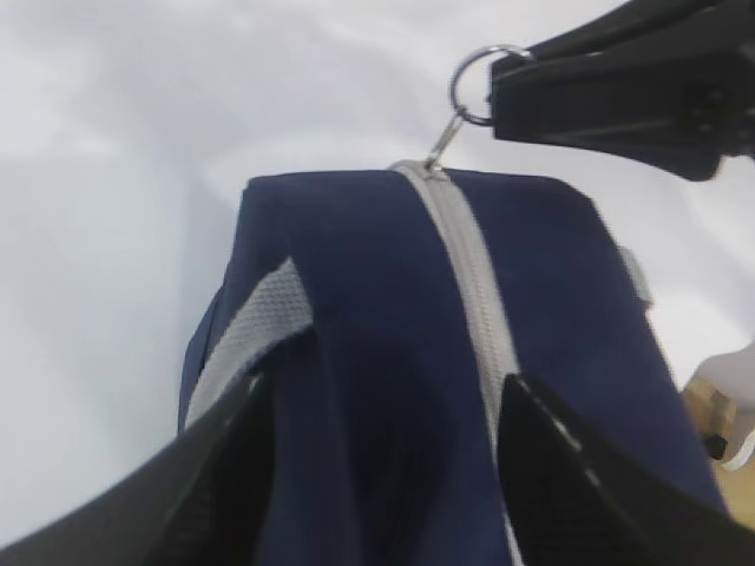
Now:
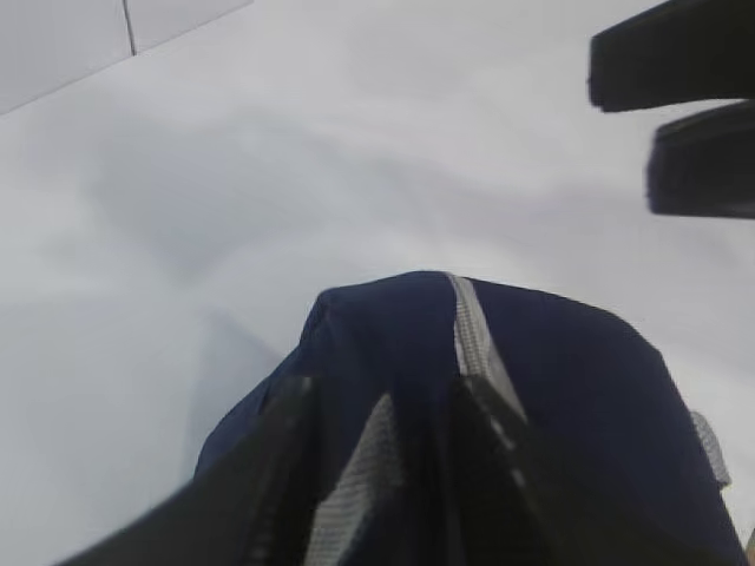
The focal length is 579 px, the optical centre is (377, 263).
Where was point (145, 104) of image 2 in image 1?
out of view
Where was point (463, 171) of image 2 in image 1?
[441, 71]
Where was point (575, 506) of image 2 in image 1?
on the gripper
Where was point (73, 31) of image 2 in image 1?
out of view
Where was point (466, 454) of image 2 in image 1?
on the gripper
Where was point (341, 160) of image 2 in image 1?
[319, 42]
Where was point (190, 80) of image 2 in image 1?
out of view
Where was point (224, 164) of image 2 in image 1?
[197, 27]
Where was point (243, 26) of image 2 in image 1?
out of view
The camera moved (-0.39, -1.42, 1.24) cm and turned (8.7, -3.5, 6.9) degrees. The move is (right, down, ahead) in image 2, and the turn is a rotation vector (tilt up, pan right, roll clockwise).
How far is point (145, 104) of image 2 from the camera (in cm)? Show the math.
In image 1: out of view, so can't triangulate
Estimated depth ≈ 45.9 cm
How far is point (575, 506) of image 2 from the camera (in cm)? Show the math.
In image 1: it moves with the camera, so can't triangulate
Estimated depth ≈ 7.3 cm
